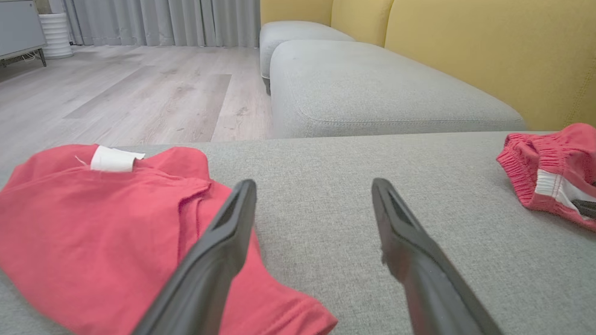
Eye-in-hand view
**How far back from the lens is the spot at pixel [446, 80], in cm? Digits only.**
79.4

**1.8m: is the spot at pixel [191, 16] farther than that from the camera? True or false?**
True.

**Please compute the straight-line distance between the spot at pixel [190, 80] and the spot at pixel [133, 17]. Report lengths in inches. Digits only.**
69.9

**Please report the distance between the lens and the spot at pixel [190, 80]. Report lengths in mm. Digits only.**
2041

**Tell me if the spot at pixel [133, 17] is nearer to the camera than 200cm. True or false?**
False.

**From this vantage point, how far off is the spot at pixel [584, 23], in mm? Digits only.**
565

